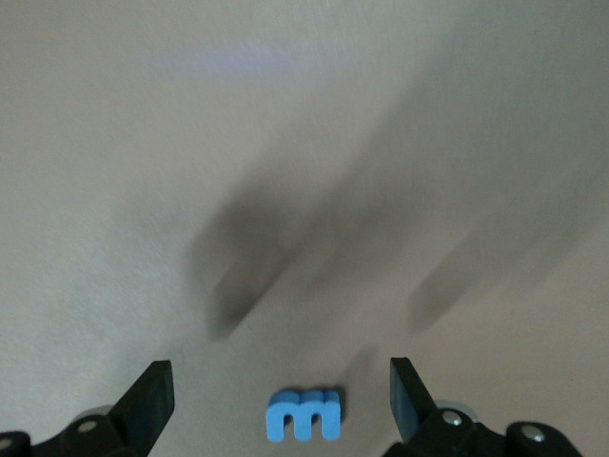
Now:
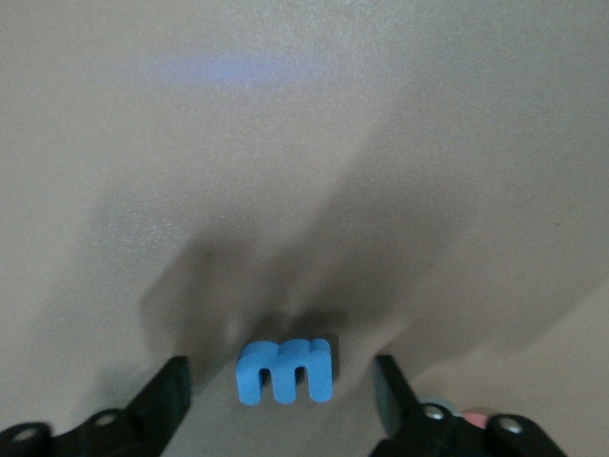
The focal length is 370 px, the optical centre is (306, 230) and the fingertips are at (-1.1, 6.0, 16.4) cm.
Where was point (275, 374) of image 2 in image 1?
[296, 418]
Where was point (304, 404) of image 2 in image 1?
[318, 441]
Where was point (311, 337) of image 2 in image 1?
[325, 389]
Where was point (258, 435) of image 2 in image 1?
out of view
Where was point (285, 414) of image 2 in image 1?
[302, 449]
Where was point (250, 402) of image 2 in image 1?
[275, 439]
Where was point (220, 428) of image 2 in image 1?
out of view
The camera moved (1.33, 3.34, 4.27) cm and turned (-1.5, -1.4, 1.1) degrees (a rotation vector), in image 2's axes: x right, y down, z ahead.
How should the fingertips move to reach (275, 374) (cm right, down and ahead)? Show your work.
Same point in image 1: (296, 418)
Lens distortion: small
With the camera's turn undone = (296, 418) rotated by (1.5, 1.4, -1.1) degrees = (309, 406)
Shift in x = 309 - 275 = 34 px
Pixels from centre = 309 - 306 = 3 px
Depth = (focal length * move right - pixels from centre * move ahead) / shift = (370 * 1.33 - 3 * 4.27) / 34 = (492.1 - 12.81) / 34 = 479.29 / 34 = 14.1 cm
Right of the camera = (x - centre x) * depth / focal length = (275 - 306) * 14.1 / 370 = -1.2 cm
Down from the camera = (y - centre y) * depth / focal length = (374 - 230) * 14.1 / 370 = 5.5 cm
Offset = (right, down, depth) - fingertips = (-1.2, 5.5, 14.1) - (-1.1, 6.0, 16.4) = (-0.1, -0.5, -2.3) cm
Between the fingers? yes
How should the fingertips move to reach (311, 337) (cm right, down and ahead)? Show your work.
Same point in image 1: (325, 389)
Lens distortion: small
With the camera's turn undone = (325, 389) rotated by (1.5, 1.4, -1.1) degrees = (337, 377)
Shift in y = 377 - 337 = 40 px
Pixels from centre = 377 - 230 = 147 px
Depth = (focal length * move down - pixels from centre * move ahead) / shift = (370 * 3.34 - 147 * 4.27) / 40 = (1235.8 - 627.69) / 40 = 608.11 / 40 = 15.2 cm
Right of the camera = (x - centre x) * depth / focal length = (311 - 306) * 15.2 / 370 = 0.2 cm
Down from the camera = (y - centre y) * depth / focal length = (337 - 230) * 15.2 / 370 = 4.4 cm
Offset = (right, down, depth) - fingertips = (0.2, 4.4, 15.2) - (-1.1, 6.0, 16.4) = (1.3, -1.6, -1.2) cm
Between the fingers? maybe
